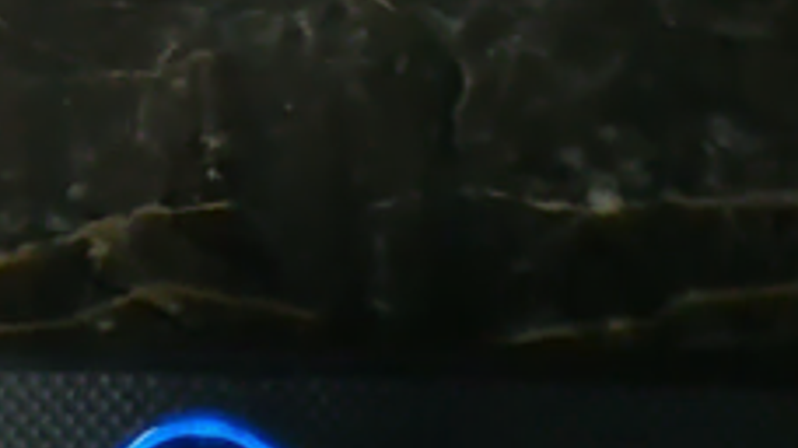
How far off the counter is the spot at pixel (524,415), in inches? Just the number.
2.5
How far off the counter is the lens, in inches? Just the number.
11.7
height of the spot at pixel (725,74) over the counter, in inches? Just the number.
0.0
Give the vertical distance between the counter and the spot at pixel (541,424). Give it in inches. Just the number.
2.4
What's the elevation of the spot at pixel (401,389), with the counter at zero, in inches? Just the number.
2.8
